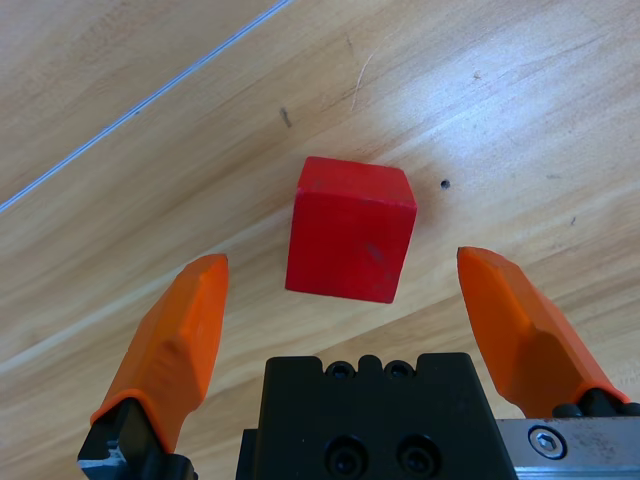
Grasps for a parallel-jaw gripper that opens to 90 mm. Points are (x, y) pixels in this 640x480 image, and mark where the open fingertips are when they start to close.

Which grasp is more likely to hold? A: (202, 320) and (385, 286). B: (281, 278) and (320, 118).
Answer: B

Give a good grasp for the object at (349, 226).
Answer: [[270, 205], [422, 225]]

